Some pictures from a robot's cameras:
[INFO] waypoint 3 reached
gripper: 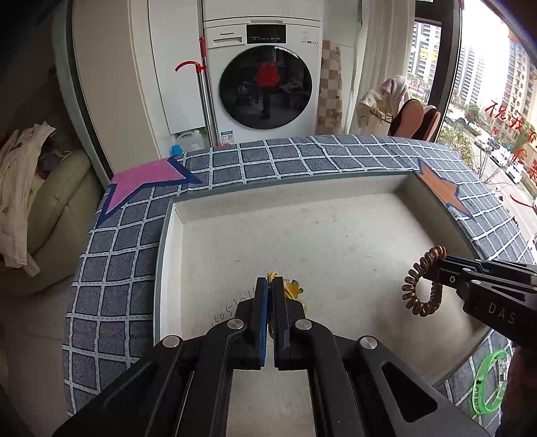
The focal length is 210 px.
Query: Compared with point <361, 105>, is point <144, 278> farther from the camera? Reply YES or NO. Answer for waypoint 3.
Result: NO
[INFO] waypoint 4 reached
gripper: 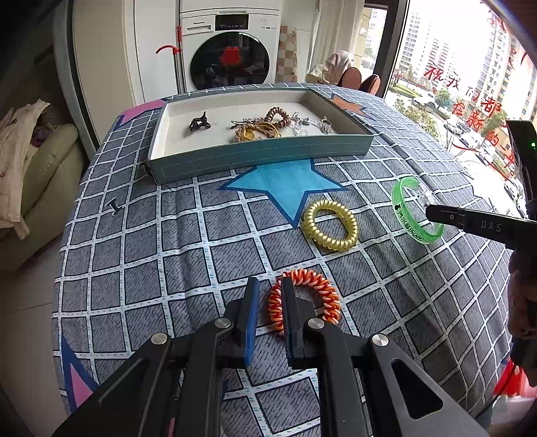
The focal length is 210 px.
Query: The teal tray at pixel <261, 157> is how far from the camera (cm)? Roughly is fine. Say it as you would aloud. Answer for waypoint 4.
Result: Twenty-two centimetres
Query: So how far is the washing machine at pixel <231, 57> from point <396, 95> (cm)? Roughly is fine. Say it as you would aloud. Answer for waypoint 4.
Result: Four hundred fifty-four centimetres
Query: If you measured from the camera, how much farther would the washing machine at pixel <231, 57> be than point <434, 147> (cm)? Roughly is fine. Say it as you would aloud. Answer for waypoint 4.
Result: Fifty-four centimetres
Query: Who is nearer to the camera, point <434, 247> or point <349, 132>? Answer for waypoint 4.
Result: Point <434, 247>
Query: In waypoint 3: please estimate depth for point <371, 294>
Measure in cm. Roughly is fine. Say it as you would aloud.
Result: Fifteen centimetres
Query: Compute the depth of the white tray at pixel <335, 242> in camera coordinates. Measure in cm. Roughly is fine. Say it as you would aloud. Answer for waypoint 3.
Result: Nineteen centimetres
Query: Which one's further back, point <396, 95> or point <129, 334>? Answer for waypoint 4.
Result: Point <396, 95>
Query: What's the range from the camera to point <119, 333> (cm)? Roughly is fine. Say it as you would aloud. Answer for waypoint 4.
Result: Twelve centimetres
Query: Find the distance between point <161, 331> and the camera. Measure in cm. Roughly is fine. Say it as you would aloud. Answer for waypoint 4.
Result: Twelve centimetres
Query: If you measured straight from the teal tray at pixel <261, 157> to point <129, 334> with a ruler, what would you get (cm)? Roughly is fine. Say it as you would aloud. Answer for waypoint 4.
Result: Twenty-two centimetres
